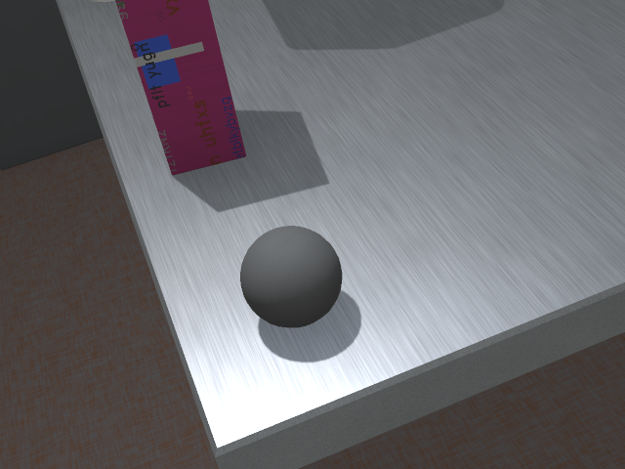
Give me the depth of the ball at (291, 277). In cm, please. Answer in a sentence. -> The range from the camera to the ball at (291, 277) is 31 cm.
At what distance from the camera does point (89, 145) appear (cm)? Answer in a sentence. -> The image puts point (89, 145) at a depth of 201 cm.
Tell me the distance from the camera to point (159, 356). In cm, please. Answer in a sentence. -> Seen from the camera, point (159, 356) lies at a depth of 147 cm.
Give the 3D distance separating point (89, 145) and the ball at (291, 277). In cm, please. Answer in a sentence. -> Taking depth into account, point (89, 145) and the ball at (291, 277) are 179 cm apart.
